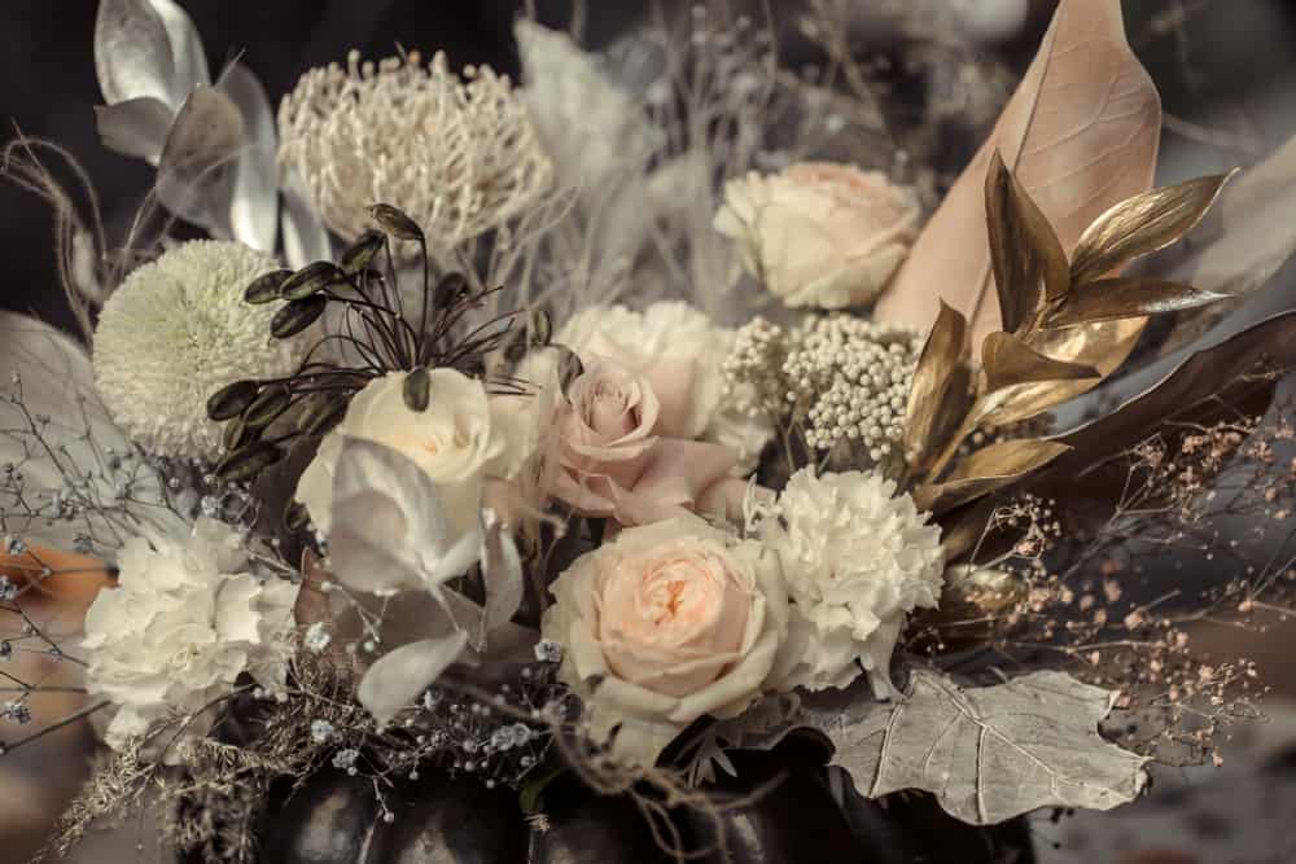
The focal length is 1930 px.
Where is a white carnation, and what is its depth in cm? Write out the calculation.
Position in the image: (183, 628)
Edge pixels: (103, 696), (253, 574)
Apparent size = sqrt((253 - 103)^2 + (696 - 574)^2) = 193 px
Physical size: about 6.0 cm
Depth = focal length * physical size / apparent size = 1930 * 6.0 / 193 = 60.0 cm
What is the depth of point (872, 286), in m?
0.728
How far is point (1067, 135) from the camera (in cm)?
64.4
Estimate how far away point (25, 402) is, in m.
0.662
